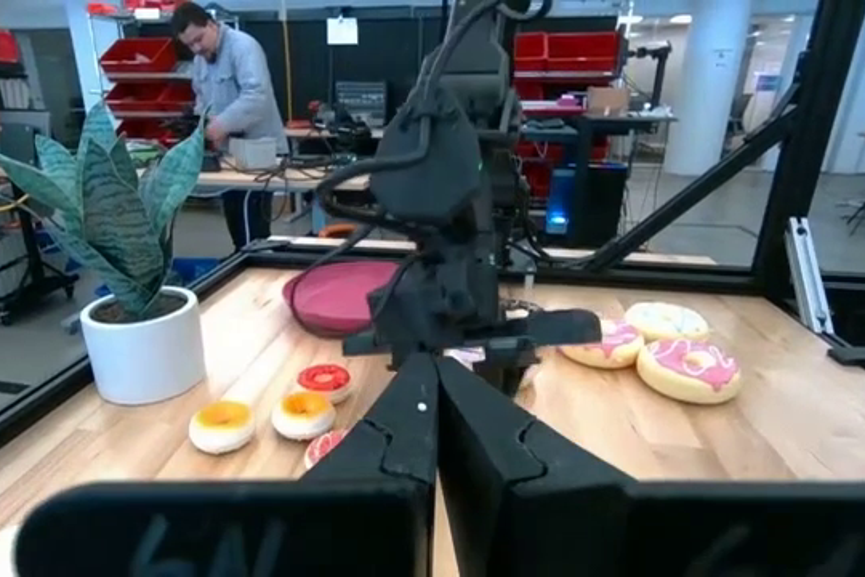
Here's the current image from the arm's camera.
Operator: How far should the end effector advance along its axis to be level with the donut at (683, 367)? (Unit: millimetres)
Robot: I'd say 303 millimetres.
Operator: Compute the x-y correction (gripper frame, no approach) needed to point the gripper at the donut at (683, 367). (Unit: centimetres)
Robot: It's 24.5 centimetres to the right and 15.7 centimetres down.
